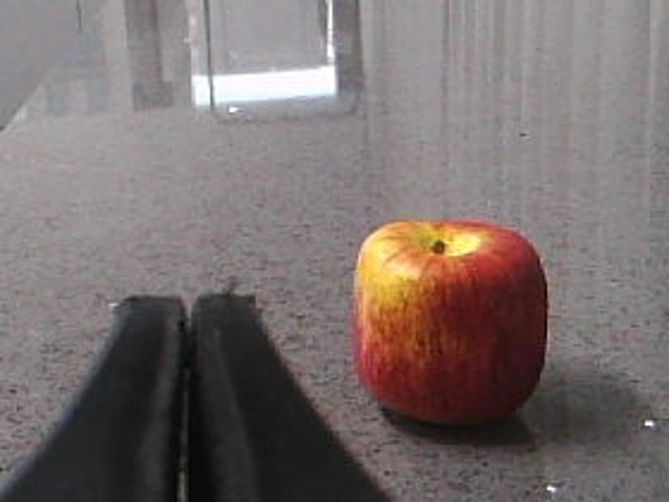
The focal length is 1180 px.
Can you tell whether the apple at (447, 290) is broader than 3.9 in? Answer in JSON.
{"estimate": false}

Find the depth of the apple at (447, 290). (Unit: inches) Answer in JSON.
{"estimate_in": 15.1}

